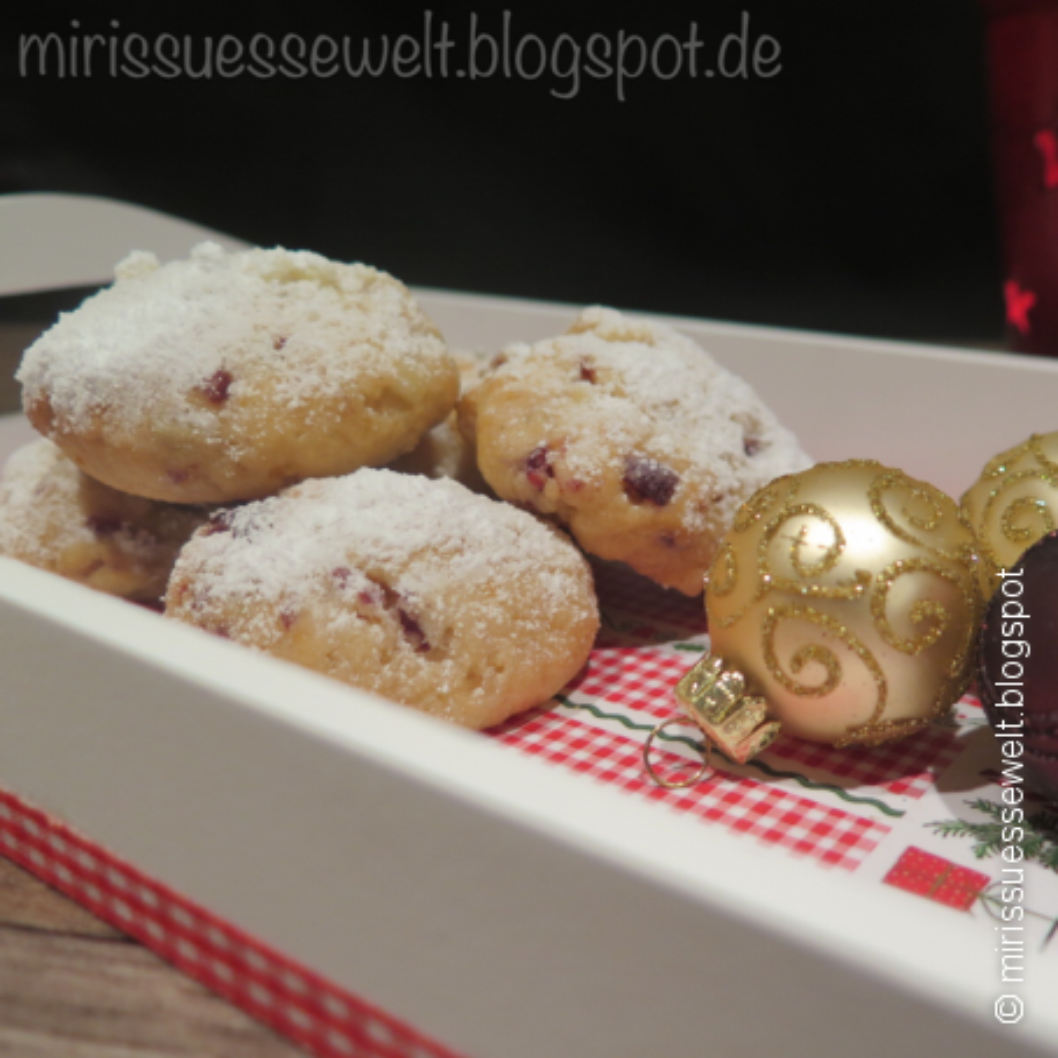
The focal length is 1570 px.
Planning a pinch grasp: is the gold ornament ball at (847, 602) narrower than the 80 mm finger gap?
yes

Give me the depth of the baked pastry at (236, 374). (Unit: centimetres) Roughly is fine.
roughly 24 cm

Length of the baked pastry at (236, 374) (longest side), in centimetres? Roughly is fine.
roughly 7 cm

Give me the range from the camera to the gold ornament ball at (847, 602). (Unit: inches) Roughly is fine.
roughly 8 in

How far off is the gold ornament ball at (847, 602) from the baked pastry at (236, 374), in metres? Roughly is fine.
roughly 0.10 m

